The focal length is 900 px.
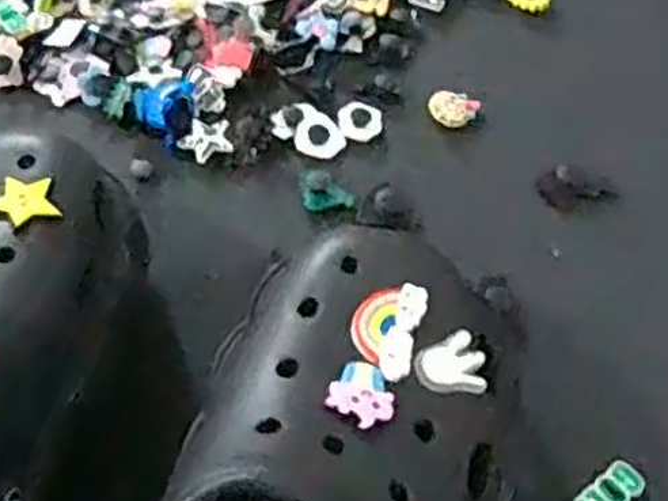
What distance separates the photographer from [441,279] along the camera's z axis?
0.343m

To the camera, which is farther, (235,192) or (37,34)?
(37,34)

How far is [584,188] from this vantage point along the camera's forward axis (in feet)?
1.474

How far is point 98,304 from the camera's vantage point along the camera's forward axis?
13.63 inches

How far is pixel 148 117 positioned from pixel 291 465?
248 millimetres

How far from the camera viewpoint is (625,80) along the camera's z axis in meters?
0.504

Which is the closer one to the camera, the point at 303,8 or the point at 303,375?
the point at 303,375

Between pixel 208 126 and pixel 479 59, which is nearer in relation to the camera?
pixel 208 126

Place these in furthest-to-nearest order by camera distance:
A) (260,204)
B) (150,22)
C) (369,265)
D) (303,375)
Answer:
(150,22) → (260,204) → (369,265) → (303,375)

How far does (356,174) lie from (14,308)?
0.663 ft

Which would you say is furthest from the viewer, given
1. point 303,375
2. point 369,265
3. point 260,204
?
point 260,204

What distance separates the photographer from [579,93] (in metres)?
0.502

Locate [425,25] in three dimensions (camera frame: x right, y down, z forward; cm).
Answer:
(5.4, -13.3, 52.2)

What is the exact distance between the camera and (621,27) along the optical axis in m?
0.525

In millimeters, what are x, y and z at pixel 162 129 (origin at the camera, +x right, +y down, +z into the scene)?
(-90, -63, 464)

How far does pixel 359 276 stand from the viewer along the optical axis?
0.329 m

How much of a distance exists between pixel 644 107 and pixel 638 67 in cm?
3.1

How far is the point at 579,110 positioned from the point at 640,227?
0.082 m

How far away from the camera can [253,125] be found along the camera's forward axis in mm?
469

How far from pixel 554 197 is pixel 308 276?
6.72 inches

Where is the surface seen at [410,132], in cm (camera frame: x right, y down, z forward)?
(4.1, -6.3, 47.9)

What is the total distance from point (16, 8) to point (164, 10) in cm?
8.9

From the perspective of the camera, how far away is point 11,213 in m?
0.337
